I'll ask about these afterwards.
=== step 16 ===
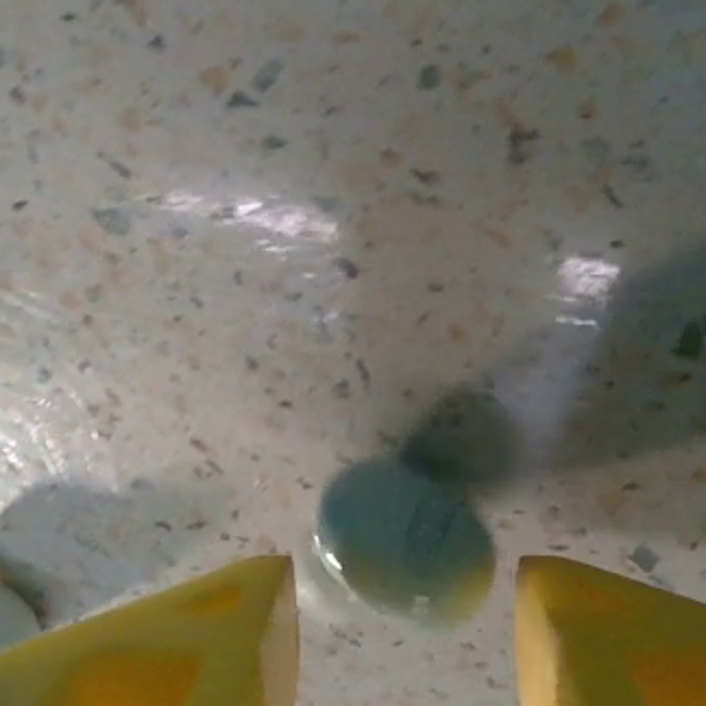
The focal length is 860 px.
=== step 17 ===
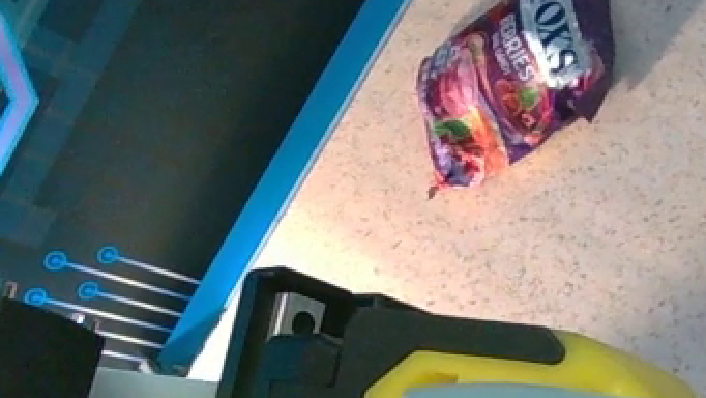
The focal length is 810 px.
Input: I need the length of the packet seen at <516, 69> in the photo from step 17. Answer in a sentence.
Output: In real life, the packet seen at <516, 69> in the photo from step 17 is about 0.15 m long.
